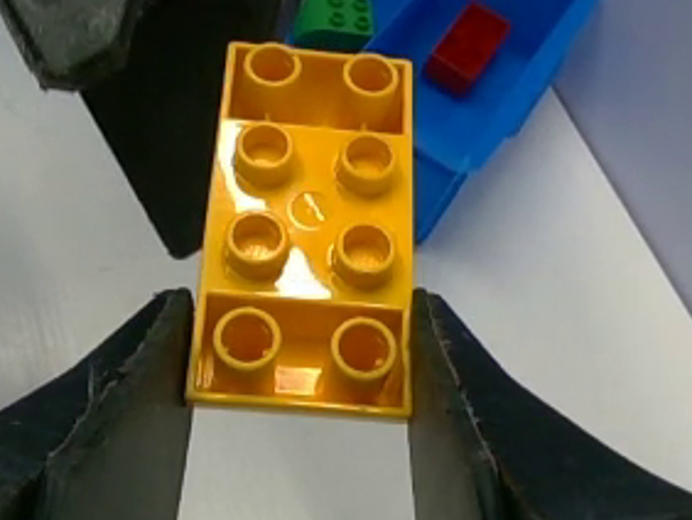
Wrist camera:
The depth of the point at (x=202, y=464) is 45 centimeters.
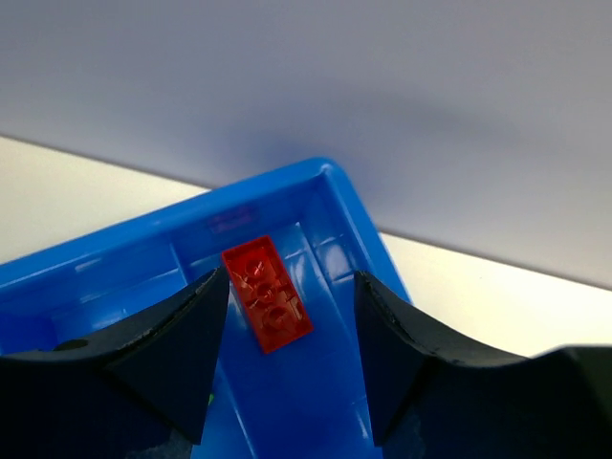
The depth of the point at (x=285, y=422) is 22 centimeters.
